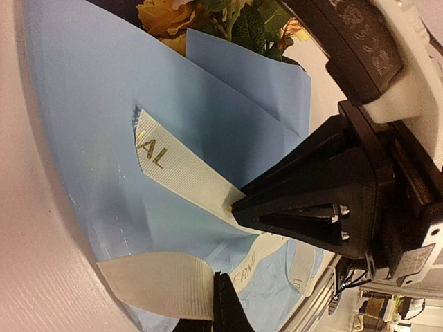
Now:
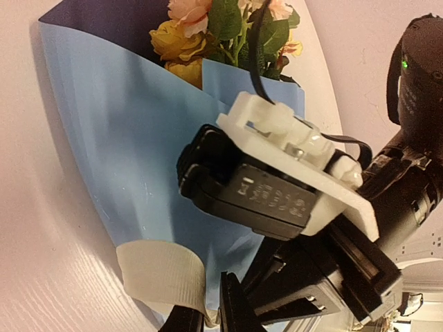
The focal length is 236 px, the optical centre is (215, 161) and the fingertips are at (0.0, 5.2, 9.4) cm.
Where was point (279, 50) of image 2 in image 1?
[283, 29]
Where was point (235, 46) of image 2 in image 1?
[229, 19]
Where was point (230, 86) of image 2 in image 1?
[220, 61]
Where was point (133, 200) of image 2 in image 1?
[104, 183]
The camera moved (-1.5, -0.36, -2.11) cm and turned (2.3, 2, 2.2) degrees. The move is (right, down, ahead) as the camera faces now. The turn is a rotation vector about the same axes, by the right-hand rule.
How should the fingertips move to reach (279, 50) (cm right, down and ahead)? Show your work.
Same point in image 1: (283, 29)
Lens distortion: too large to triangulate
Depth ≈ 22.8 cm
Right of the camera ≈ 6.9 cm
Down from the camera ≈ -11.9 cm
From the fingertips = (right, down, depth) − fingertips = (6.9, -11.9, 22.8) − (0.0, 5.2, 9.4) = (6.9, -17.1, 13.4) cm
Would the fingertips close on that exact spot? no
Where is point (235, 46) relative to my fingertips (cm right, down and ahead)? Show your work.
Same point in image 1: (229, 19)
Lens distortion: large, but it mostly cancels out here
With the camera's turn undone = (229, 19) rotated by (-2.3, -2, -2.2) degrees = (215, 31)
Parallax in x = 215 − 235 = -20 px
Pixels from centre = 215 − 215 = 0 px
Depth = (focal length × move right − pixels from centre × move ahead) ÷ parallax = (236 × (-1.5) − 0 × (-2.11)) ÷ (-20) = (-354 − 0) ÷ (-20) = -354 ÷ (-20) = 17.7 cm
Right of the camera ≈ 1.6 cm
Down from the camera ≈ -9.4 cm
From the fingertips = (right, down, depth) − fingertips = (1.6, -9.4, 17.7) − (0.0, 5.2, 9.4) = (1.6, -14.6, 8.3) cm
Would the fingertips close on that exact spot? no
